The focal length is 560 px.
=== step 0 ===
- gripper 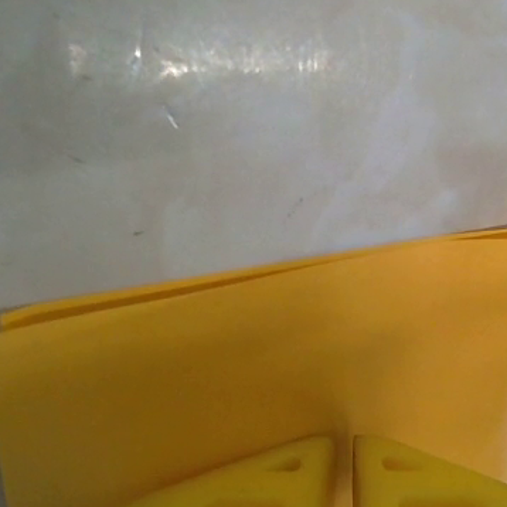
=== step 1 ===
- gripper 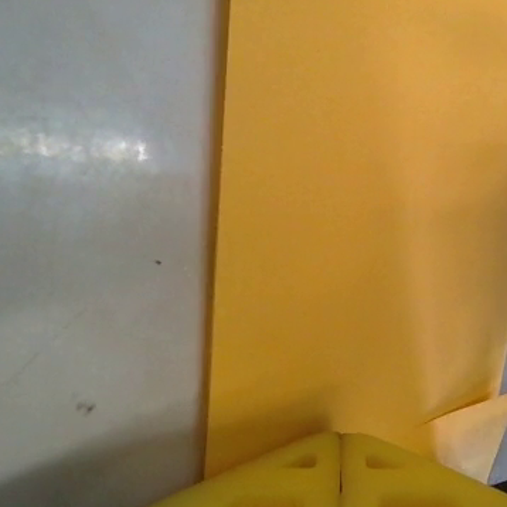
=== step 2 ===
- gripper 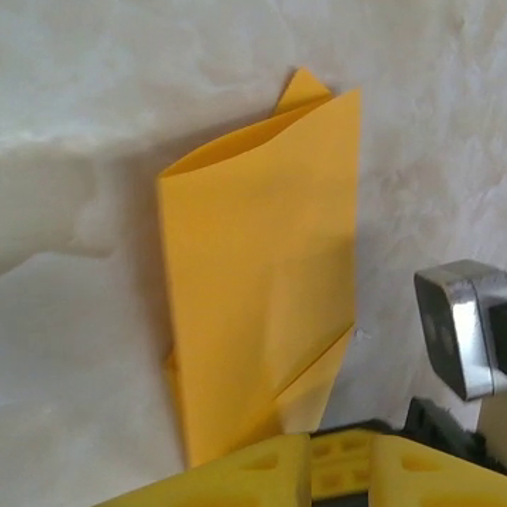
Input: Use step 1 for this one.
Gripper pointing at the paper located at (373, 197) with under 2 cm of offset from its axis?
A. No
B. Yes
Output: A
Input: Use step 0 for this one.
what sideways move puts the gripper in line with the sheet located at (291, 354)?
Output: left: 0.7 cm
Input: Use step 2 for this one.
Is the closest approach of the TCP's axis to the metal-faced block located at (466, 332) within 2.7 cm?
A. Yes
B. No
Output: B
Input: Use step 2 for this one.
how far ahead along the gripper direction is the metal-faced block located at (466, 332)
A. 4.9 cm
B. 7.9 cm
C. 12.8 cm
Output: B
